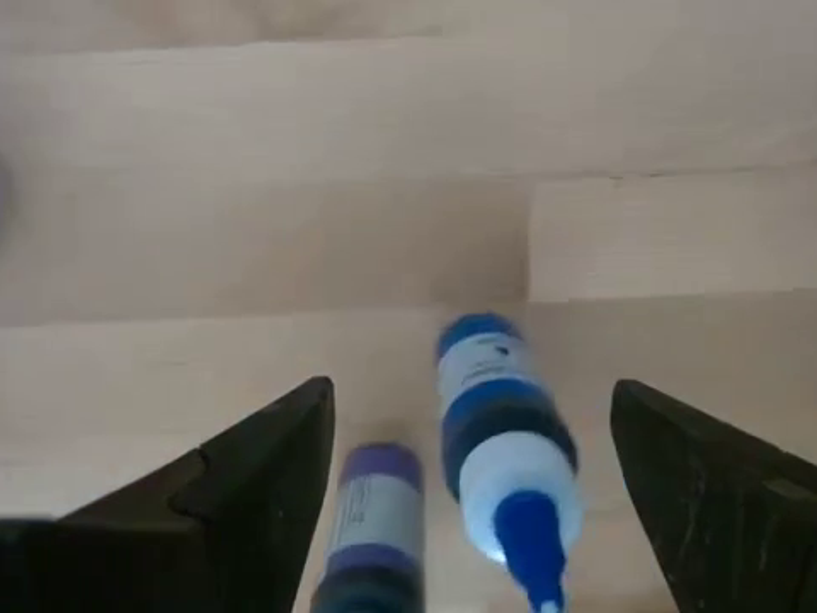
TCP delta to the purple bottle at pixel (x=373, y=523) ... Left by 2.9 cm, down by 7.0 cm, forward by 4.4 cm.
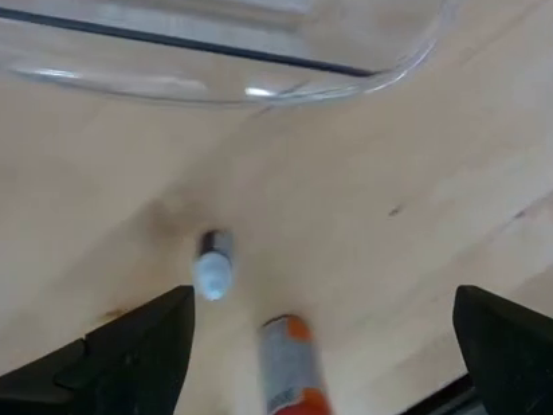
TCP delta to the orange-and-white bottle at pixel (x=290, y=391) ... Left by 0.1 cm, down by 9.2 cm, forward by 7.5 cm.
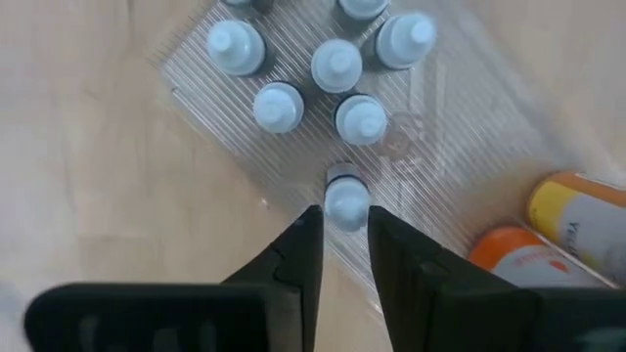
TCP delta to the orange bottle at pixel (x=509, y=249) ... Right by 7.5 cm, down by 2.2 cm, forward by 2.2 cm.
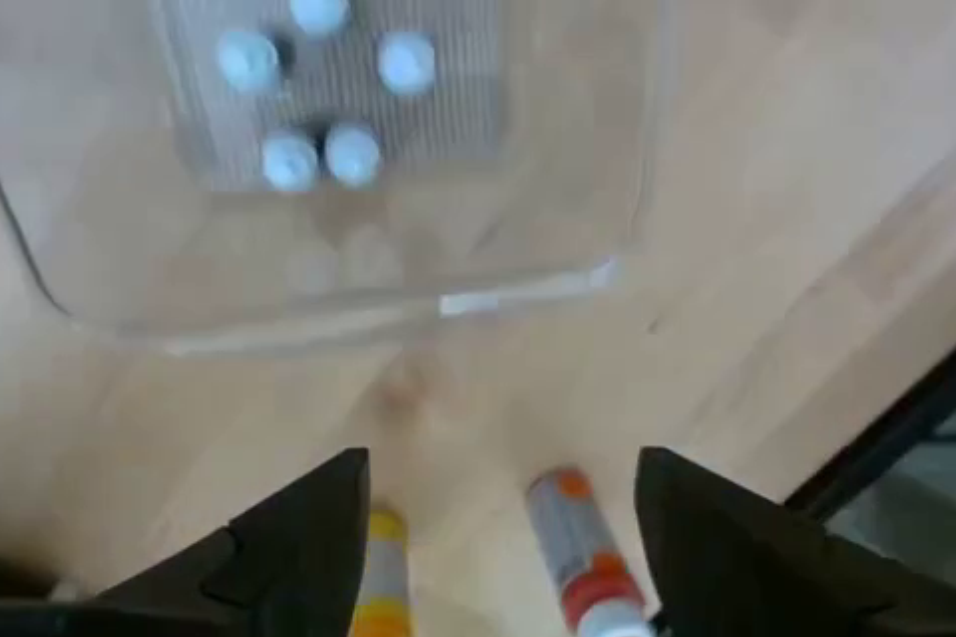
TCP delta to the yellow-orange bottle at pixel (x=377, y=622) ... Left by 3.6 cm, down by 13.3 cm, forward by 11.4 cm.
